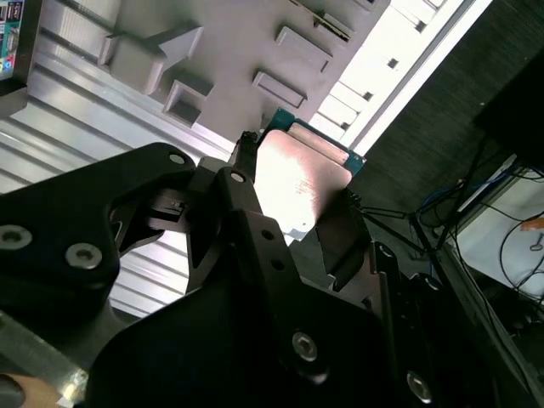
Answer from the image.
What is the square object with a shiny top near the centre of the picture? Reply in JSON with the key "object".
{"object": "computer processor (CPU)"}

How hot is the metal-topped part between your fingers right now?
I can't tell its temperature from a photo.

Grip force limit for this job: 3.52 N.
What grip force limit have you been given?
3.52 N

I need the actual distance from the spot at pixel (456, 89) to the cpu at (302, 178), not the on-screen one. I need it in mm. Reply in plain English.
approx 1244 millimeters

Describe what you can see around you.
My black gripper fills much of the lower part of the view, with its fingers around a square, metal-topped chip. Behind it are a ribbed, silvery surface and a grey tray-like piece with raised shapes. On the right there is a dark floor with some cables and a pale surface.

